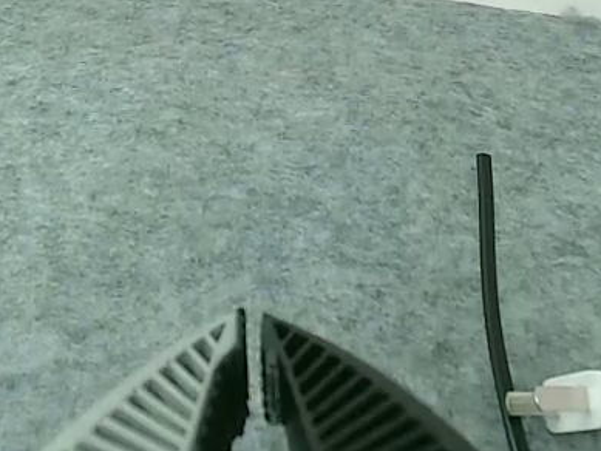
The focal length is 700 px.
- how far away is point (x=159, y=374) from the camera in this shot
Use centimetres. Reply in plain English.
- In this image, the depth of point (x=159, y=374) is roughly 10.7 centimetres.
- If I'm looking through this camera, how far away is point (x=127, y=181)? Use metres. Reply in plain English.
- From the viewpoint of this photo, point (x=127, y=181) is 0.250 metres away.
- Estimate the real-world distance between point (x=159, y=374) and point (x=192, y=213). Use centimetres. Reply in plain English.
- Point (x=192, y=213) lies at a distance from point (x=159, y=374) of about 13.8 centimetres.
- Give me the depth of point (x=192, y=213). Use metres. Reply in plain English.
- The range from the camera to point (x=192, y=213) is 0.242 metres.
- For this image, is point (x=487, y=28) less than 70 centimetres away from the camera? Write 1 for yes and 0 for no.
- 1
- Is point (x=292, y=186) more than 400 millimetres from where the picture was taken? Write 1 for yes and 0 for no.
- 0
